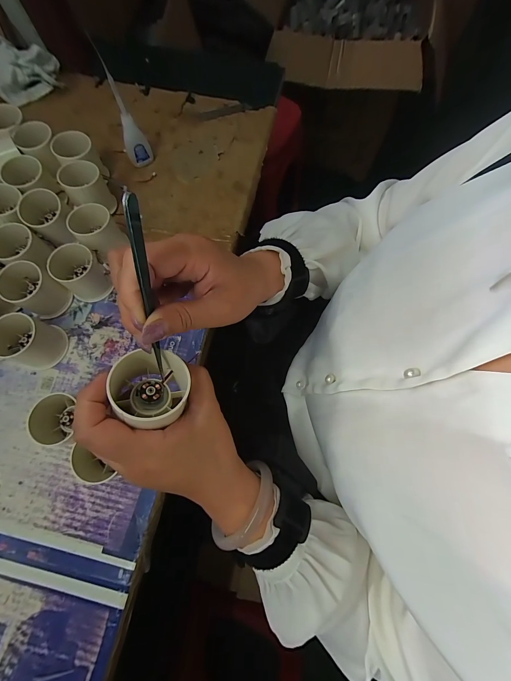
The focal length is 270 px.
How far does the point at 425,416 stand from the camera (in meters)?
0.178

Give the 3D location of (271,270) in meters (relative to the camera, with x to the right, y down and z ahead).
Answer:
(0.014, -0.061, 0.235)

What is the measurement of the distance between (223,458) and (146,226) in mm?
335

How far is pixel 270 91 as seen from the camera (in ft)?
1.706

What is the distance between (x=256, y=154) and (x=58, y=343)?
0.393 meters

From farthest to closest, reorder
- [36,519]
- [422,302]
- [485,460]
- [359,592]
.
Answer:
[36,519] > [359,592] > [422,302] > [485,460]

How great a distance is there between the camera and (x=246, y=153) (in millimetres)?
421

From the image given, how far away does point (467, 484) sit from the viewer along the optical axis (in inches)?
5.91

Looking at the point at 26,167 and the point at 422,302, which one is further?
the point at 26,167

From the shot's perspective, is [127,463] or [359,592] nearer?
[127,463]

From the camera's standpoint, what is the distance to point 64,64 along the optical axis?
0.468 meters

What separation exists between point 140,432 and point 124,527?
181mm

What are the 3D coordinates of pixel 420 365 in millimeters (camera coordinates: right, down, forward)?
(116, 18, 188)

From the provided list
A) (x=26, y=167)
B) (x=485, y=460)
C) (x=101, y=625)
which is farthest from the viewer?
(x=26, y=167)

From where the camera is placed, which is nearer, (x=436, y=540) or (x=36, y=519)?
(x=436, y=540)

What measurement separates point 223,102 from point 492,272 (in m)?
0.500

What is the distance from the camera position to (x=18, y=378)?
31.9 cm

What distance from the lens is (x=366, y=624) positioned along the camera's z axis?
0.217 m

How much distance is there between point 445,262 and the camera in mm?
189

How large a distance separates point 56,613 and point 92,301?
12.82 inches

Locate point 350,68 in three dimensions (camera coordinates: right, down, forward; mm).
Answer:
(293, -840, 828)

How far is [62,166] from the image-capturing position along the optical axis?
1.127ft

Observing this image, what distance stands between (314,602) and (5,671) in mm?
294
